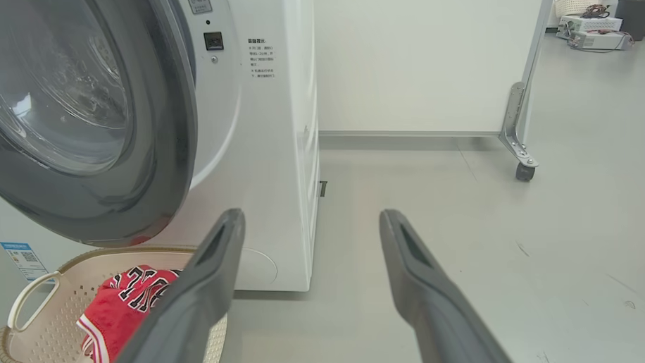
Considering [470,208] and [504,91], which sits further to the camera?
[504,91]

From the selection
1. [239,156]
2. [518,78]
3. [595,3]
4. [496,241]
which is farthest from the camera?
[595,3]

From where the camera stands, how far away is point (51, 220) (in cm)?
45.1

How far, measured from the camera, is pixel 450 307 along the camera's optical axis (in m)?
0.072

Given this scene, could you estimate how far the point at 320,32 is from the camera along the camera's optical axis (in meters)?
0.936

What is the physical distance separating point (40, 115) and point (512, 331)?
815mm

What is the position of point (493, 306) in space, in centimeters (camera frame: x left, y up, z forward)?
(-30.2, -22.3, 63.2)

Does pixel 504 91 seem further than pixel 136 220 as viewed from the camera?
Yes

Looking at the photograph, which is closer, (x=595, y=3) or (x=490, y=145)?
(x=490, y=145)

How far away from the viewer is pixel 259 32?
379 millimetres

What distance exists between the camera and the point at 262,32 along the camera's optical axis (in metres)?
0.379

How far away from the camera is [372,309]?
24.43 inches

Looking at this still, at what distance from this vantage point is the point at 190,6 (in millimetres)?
380

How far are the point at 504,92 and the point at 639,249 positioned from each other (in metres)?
0.498

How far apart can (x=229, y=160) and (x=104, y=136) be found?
0.635ft

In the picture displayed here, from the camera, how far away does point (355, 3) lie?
2.897 ft

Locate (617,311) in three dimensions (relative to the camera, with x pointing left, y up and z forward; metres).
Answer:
(-0.513, -0.226, 0.620)

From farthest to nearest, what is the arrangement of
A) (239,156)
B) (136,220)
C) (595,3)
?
(595,3)
(239,156)
(136,220)

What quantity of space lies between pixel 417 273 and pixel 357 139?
3.734 feet

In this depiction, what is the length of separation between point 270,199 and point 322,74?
1.965 feet

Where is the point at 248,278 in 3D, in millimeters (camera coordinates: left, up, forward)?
(129, -168, 593)

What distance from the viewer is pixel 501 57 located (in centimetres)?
95.3

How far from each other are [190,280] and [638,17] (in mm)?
3145
